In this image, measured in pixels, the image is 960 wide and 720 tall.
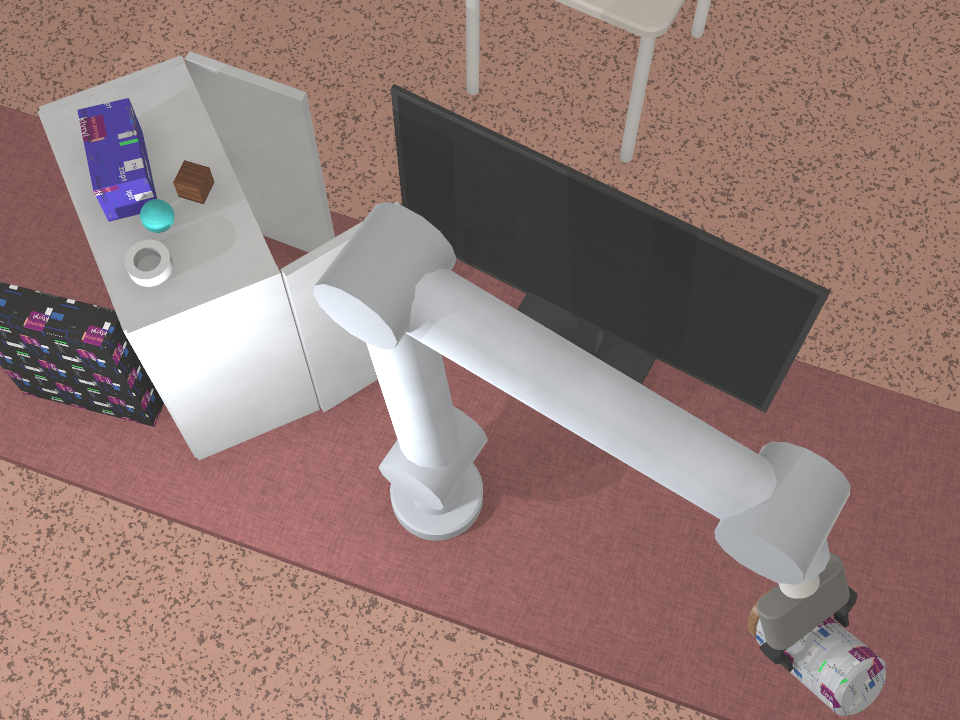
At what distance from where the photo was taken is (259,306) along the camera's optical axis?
160.4 cm

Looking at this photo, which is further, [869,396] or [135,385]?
[869,396]

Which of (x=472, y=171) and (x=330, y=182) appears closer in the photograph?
(x=472, y=171)

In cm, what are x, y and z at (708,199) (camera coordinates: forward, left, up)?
(285.9, -49.3, 34.7)

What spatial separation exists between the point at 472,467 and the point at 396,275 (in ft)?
2.127

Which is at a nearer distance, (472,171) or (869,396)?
(472,171)

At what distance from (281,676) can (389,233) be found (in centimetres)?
138.1

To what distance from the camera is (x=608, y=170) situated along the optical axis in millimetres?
2889

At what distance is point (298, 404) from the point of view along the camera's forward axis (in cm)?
190.0

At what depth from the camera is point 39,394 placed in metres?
1.941

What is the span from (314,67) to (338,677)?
1.371m

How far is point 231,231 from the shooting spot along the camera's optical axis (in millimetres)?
1581

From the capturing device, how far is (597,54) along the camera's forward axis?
301.5 centimetres

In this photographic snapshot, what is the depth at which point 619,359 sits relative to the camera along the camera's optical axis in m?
1.973

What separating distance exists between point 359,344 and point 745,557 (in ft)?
2.222

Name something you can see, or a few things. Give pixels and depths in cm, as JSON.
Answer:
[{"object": "box", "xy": [73, 355], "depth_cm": 174.3}]

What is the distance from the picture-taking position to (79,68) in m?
2.996

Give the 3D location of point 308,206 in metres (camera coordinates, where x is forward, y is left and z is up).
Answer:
(1.913, 0.248, 0.222)
